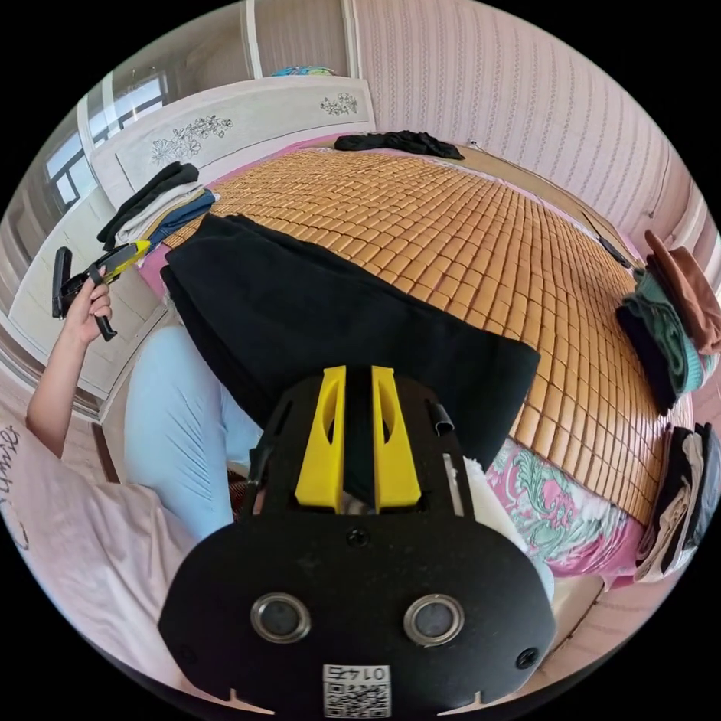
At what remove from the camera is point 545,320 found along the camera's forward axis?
222mm

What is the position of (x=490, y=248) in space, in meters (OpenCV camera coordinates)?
(0.224, -0.196, 0.304)

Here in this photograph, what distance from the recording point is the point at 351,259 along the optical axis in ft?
0.92

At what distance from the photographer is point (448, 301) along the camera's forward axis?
0.24 meters

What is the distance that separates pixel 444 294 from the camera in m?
0.25

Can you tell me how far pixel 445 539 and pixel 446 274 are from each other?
0.29 meters

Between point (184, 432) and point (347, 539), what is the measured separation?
0.34 m

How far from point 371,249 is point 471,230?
219 millimetres

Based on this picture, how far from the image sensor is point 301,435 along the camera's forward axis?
76 millimetres

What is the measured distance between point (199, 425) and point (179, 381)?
7.5 centimetres

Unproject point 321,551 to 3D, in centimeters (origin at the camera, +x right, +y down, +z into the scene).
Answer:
(-0.9, 4.6, 3.9)

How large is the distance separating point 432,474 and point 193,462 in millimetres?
357

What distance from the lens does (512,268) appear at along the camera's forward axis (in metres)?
0.28

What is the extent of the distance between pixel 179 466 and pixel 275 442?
1.009ft

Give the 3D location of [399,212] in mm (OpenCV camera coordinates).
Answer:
(74, -285, 354)

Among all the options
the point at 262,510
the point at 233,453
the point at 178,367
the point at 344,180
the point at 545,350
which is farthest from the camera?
the point at 344,180

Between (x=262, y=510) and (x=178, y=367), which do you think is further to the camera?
(x=178, y=367)

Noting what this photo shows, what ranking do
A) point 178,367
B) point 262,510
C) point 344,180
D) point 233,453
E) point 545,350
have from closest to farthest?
point 262,510 → point 545,350 → point 178,367 → point 233,453 → point 344,180

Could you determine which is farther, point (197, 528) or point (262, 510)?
point (197, 528)

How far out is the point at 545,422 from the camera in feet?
0.53

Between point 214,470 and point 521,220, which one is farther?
point 521,220

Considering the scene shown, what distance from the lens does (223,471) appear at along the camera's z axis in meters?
0.30

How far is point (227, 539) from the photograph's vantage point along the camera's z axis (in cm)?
3.8
